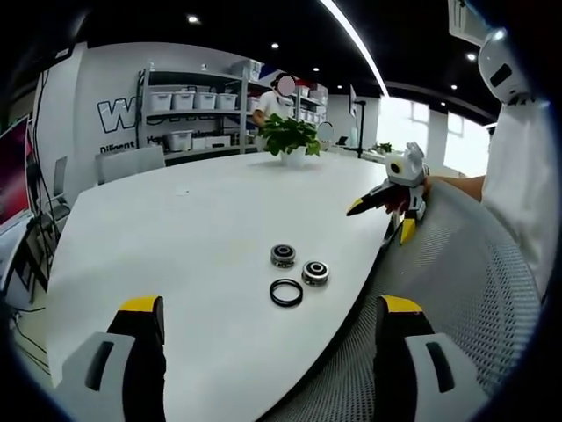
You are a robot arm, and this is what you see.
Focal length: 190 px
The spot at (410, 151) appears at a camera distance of 27 centimetres.
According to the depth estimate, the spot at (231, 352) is 16 centimetres from the camera.
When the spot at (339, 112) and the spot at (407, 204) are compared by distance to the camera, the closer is the spot at (407, 204).
